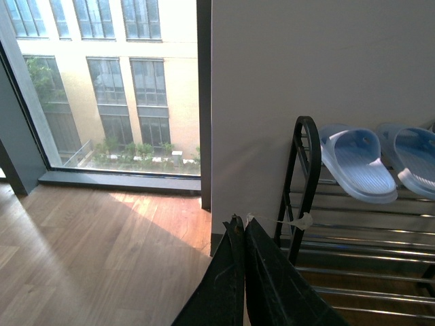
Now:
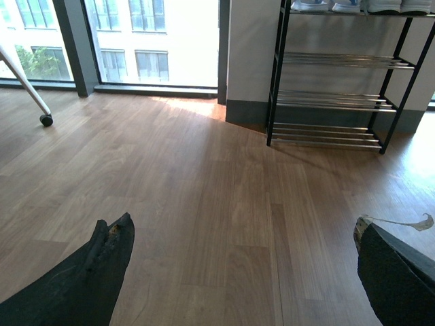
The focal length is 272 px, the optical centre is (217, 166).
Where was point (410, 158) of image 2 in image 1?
hidden
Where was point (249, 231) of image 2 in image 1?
hidden
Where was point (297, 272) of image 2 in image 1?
hidden
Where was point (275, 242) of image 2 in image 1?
hidden
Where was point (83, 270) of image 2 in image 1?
on the gripper
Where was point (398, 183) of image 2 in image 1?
hidden
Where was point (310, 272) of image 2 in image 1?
hidden
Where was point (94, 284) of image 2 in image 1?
on the gripper
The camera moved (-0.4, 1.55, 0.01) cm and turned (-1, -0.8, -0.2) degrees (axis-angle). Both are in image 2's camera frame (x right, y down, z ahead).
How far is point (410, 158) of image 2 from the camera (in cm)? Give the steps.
Same point in image 1: hidden, so can't triangulate
Depth ≈ 110.7 cm
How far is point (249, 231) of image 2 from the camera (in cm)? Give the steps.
Same point in image 1: hidden, so can't triangulate
Depth ≈ 77.0 cm
